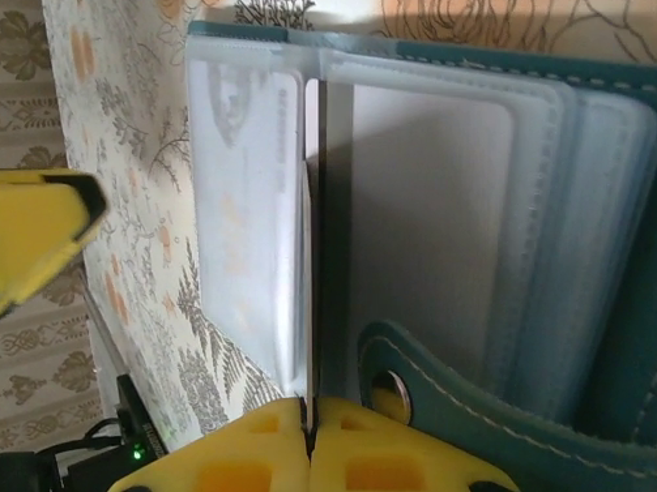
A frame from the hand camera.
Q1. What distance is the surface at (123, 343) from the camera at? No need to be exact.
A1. Roughly 0.46 metres.

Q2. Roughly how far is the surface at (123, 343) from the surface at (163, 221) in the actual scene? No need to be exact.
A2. Roughly 0.24 metres.

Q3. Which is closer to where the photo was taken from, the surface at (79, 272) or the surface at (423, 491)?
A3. The surface at (423, 491).

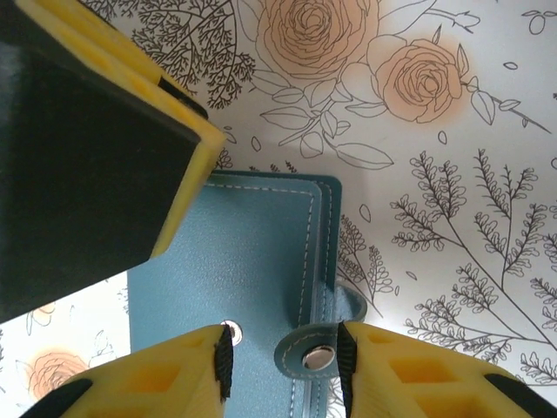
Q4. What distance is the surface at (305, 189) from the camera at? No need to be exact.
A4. Roughly 0.10 metres.

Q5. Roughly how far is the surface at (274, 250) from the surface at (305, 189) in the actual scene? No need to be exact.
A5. Roughly 0.02 metres.

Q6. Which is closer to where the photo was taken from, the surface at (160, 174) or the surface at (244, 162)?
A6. The surface at (160, 174).

